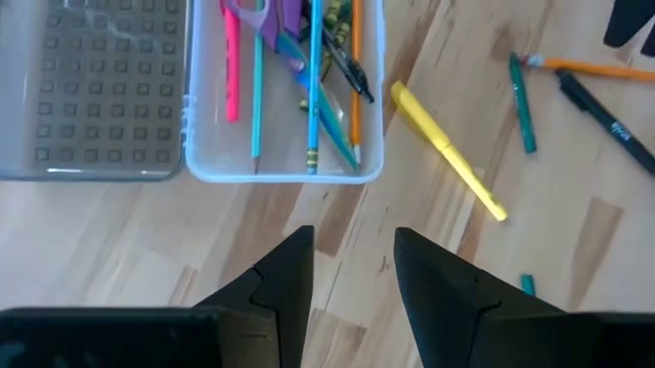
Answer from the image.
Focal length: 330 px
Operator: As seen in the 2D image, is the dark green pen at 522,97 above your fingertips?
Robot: Yes.
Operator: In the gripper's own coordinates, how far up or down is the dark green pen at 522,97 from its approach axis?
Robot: 3.2 cm up.
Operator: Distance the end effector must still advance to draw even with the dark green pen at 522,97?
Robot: About 18.8 cm.
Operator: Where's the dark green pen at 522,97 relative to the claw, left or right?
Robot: Right.
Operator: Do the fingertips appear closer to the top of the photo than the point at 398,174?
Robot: No.
